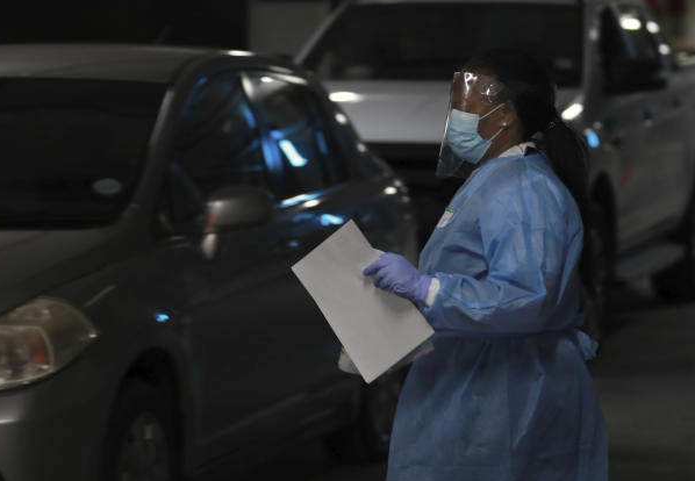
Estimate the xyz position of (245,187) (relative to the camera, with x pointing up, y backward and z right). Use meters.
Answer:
(0.17, -7.21, -0.34)

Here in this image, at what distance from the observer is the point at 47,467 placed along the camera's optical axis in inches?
236

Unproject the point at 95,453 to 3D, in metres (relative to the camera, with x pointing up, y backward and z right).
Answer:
(-0.60, -6.17, -0.71)

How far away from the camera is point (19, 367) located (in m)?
6.05

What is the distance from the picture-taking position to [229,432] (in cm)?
721

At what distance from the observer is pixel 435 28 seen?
43.2 ft

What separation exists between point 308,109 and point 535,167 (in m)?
3.73

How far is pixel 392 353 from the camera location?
4.75 m

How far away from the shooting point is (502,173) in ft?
15.9

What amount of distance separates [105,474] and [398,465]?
1.54m

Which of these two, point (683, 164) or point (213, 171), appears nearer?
point (213, 171)

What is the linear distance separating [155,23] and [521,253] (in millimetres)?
47849

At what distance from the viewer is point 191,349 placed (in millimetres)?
6835

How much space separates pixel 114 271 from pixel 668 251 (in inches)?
315

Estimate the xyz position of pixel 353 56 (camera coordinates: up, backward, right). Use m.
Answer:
(1.13, -13.30, 0.04)

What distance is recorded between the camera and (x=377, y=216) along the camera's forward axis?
28.3ft

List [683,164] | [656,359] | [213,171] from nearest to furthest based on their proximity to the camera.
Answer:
[213,171]
[656,359]
[683,164]

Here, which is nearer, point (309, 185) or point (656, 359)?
point (309, 185)

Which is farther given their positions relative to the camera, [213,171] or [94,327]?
[213,171]

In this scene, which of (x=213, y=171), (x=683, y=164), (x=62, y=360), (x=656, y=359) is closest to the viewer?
(x=62, y=360)

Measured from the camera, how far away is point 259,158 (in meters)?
7.88

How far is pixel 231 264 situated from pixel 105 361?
3.53ft

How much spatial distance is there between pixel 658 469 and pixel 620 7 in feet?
17.6
